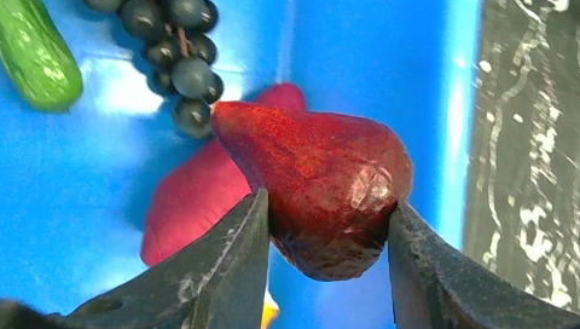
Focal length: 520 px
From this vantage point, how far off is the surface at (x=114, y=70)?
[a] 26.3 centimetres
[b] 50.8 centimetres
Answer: [a]
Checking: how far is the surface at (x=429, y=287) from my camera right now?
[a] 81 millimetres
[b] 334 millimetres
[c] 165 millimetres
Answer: [a]
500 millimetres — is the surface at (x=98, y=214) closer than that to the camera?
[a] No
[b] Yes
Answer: [b]
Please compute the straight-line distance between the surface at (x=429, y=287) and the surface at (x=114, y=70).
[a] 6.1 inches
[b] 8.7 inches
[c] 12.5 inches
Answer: [b]
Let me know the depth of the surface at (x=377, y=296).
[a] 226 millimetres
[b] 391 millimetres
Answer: [a]
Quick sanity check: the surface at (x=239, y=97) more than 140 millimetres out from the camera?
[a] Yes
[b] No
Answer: [a]
